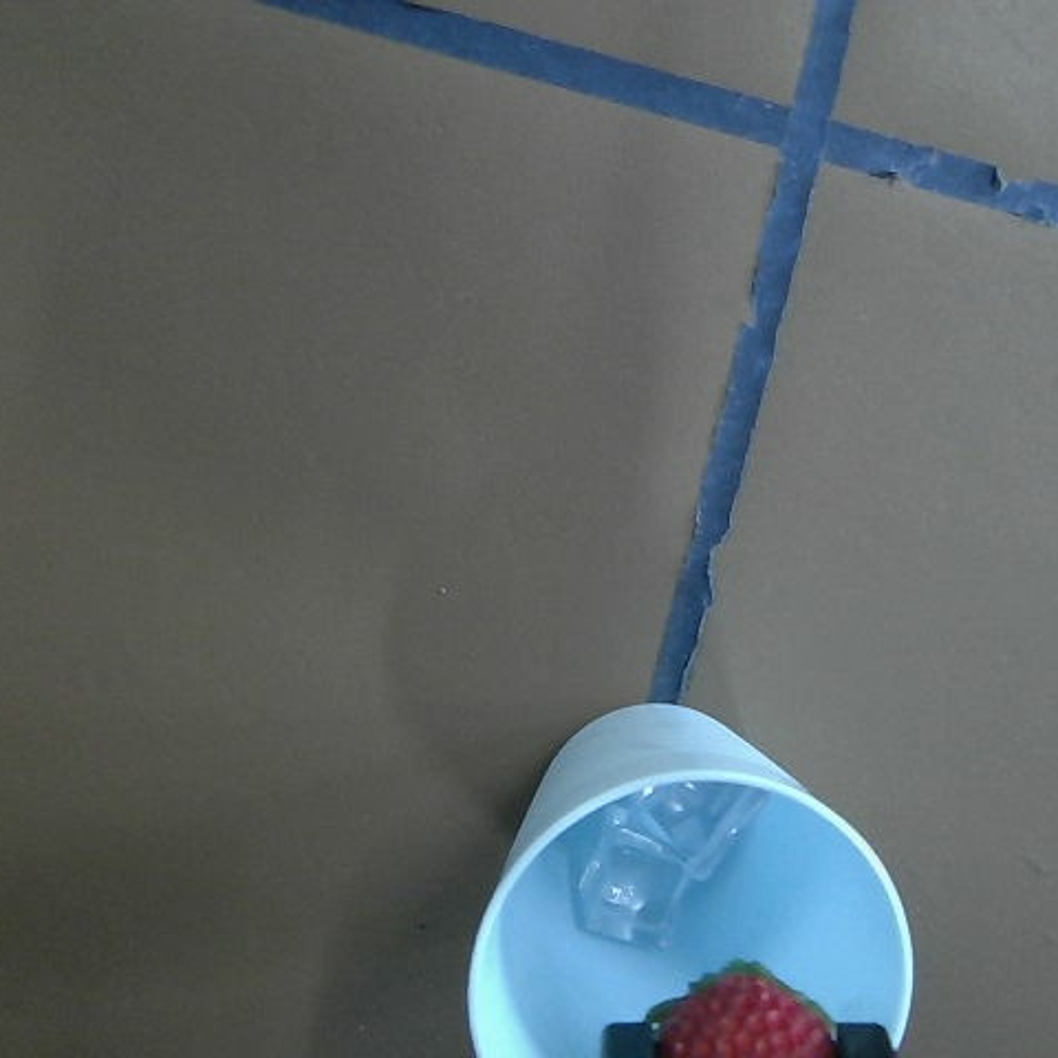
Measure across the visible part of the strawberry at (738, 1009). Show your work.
True span ≈ 2.5 cm
Edges: (653, 1009), (821, 1009)
Span in pixels = 821 − 653 = 168 px
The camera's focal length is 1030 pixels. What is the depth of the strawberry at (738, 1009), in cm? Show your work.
Depth = focal length × true span ÷ span in pixels = 1030 × 2.5 ÷ 168 = 15.3 cm
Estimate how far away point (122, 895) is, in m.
0.247
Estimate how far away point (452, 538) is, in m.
0.247
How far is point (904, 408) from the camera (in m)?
0.255
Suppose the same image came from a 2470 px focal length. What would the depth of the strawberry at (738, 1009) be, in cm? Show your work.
Depth = focal length × true span ÷ span in pixels = 2470 × 2.5 ÷ 168 = 36.8 cm
